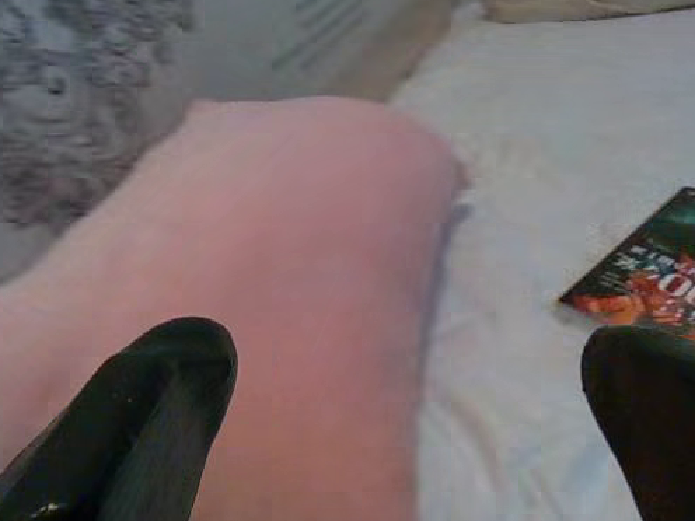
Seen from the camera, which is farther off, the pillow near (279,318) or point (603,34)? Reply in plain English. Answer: Point (603,34), it's more distant.
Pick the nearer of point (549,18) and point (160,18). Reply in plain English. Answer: Point (160,18), by the look of it.
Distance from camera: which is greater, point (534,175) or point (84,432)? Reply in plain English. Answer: Point (534,175) is deeper.
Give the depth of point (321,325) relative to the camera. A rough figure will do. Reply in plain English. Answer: The camera is 275mm from point (321,325).
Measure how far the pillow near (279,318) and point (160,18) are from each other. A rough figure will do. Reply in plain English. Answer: I get 362mm.
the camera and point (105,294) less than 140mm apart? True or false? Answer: False
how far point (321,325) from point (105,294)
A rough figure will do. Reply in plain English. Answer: Best guess: 103mm.
